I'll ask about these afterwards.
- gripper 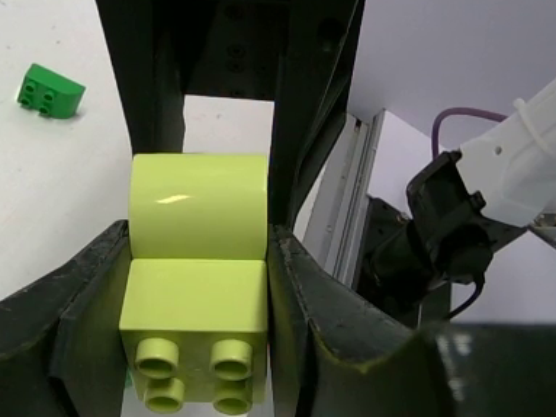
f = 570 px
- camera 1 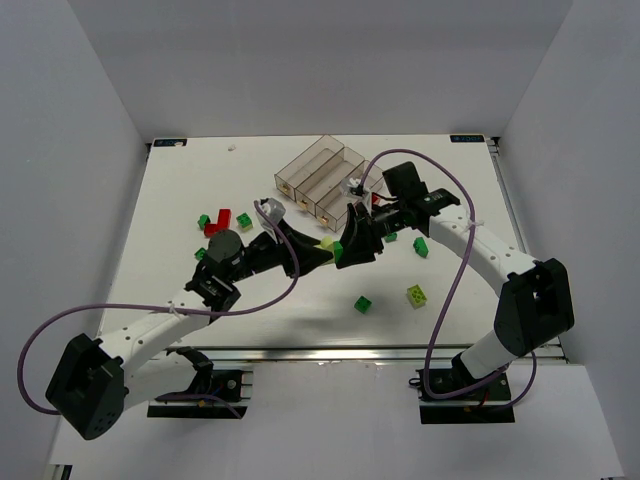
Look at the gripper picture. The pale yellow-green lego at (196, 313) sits 12.1 cm from the camera.
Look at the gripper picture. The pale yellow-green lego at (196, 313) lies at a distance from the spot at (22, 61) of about 44.8 cm.
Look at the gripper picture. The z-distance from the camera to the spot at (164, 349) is 11.9 cm.
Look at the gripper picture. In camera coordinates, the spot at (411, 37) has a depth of 70.0 cm.
